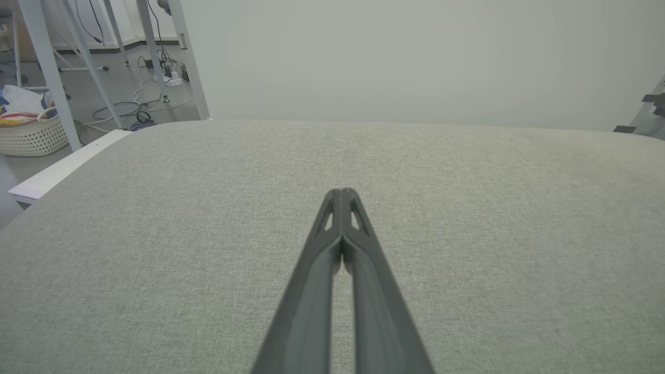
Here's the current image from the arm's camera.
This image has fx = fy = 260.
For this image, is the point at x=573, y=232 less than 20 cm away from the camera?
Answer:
No
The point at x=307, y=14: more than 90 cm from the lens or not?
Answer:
No
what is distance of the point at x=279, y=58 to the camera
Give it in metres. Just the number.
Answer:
0.605
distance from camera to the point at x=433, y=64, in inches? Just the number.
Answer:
23.6
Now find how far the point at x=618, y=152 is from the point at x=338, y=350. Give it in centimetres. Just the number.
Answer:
53.8
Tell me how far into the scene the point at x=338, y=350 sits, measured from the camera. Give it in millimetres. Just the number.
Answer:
173
